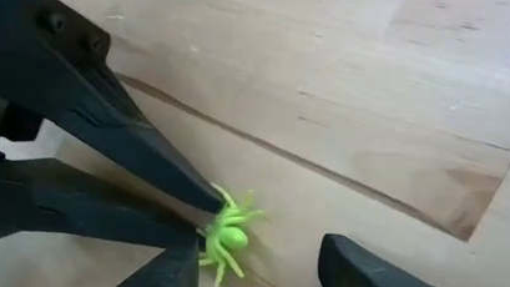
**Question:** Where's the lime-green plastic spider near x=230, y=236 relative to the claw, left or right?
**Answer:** left

